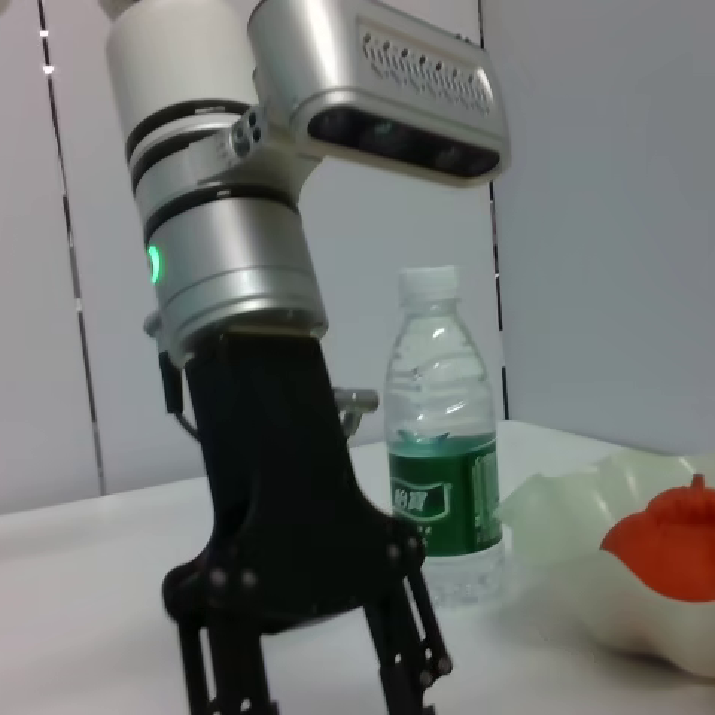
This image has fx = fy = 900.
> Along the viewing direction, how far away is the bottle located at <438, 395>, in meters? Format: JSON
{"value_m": 0.470}
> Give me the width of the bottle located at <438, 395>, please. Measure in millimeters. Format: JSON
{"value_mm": 58}
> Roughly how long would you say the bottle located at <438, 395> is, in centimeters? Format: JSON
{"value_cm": 17.7}
